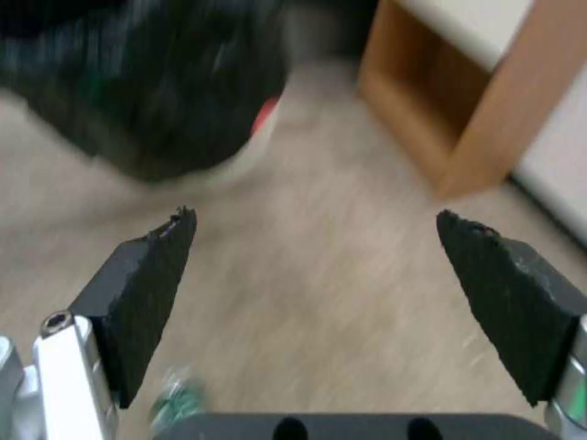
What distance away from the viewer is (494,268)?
9.2 centimetres

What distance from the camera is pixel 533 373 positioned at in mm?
79

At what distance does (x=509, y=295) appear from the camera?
86mm

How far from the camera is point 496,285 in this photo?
91 mm
